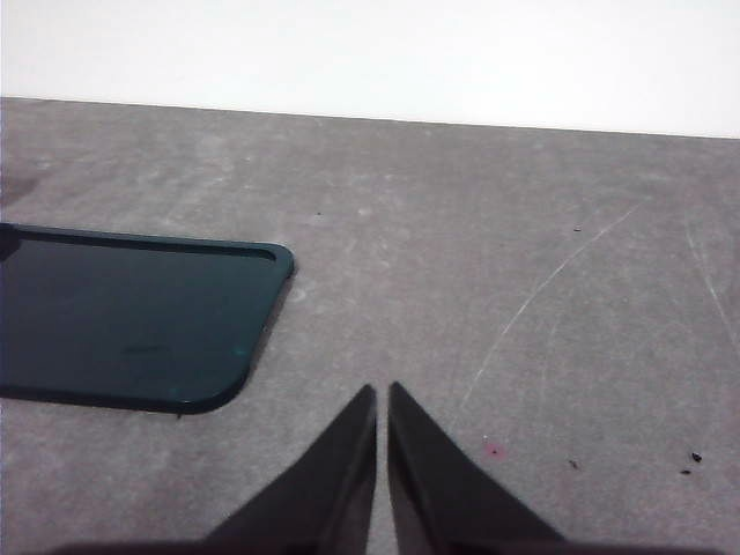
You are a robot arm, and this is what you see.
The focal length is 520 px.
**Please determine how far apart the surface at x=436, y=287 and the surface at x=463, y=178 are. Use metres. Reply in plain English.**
In the real scene, the surface at x=436, y=287 and the surface at x=463, y=178 are separated by 0.207 metres, point to point.

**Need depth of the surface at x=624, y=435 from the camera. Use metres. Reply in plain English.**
The surface at x=624, y=435 has a depth from the camera of 0.265 metres.

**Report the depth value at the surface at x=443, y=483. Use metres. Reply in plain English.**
Looking through the camera, the surface at x=443, y=483 is about 0.079 metres away.

